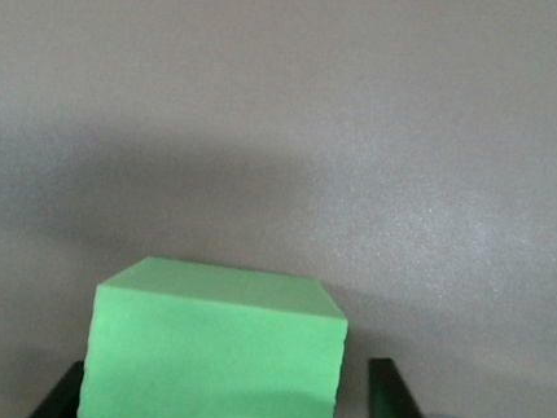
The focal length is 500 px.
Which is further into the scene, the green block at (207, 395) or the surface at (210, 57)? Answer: the surface at (210, 57)
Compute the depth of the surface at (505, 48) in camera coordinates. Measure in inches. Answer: approx. 7.1 inches
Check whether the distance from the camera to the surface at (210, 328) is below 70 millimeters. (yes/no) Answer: no
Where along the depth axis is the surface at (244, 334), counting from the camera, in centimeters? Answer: approx. 11.9 centimeters
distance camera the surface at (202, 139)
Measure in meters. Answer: approx. 0.178 meters
